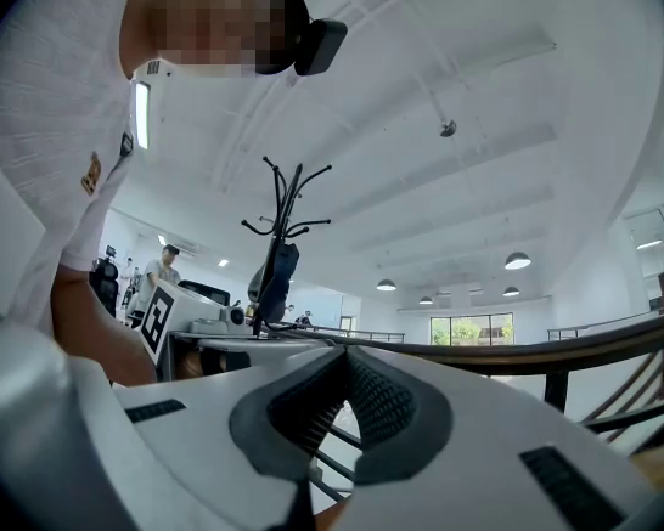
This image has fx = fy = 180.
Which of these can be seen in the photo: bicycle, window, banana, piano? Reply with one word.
Window
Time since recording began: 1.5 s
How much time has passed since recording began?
1.5 seconds
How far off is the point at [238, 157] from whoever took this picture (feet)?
Its depth is about 10.1 feet.
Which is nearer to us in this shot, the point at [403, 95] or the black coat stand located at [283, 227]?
The black coat stand located at [283, 227] is the nearer one.
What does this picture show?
A wide-angle view from a gripper shows a bright white indoor space with a person in a white shirt close by, a black coat stand, a curved railing and other people in the background.
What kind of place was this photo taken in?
It was taken indoors in a large, bright room with white walls and a white ceiling.
